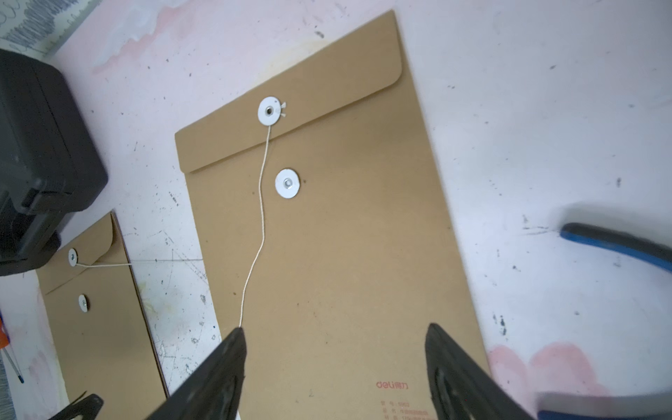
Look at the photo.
- Determine whether the black tool case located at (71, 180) is within 30 inches of the end-effector fingertips.
= yes
